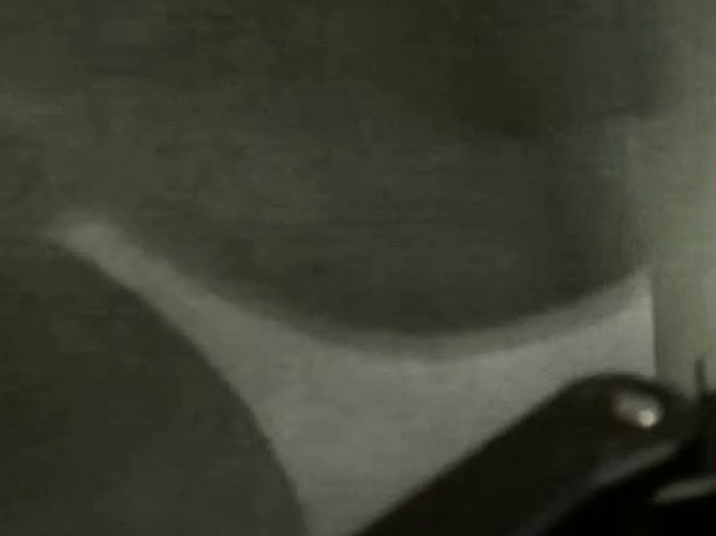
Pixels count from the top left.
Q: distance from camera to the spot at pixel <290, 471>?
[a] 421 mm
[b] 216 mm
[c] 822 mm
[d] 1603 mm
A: [b]
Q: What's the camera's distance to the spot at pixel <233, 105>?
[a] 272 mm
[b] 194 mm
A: [b]
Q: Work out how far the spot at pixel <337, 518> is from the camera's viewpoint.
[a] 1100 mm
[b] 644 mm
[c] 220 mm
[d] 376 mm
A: [c]
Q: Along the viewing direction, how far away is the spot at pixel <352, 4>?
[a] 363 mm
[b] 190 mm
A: [b]
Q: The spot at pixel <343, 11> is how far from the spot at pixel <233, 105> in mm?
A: 20 mm.
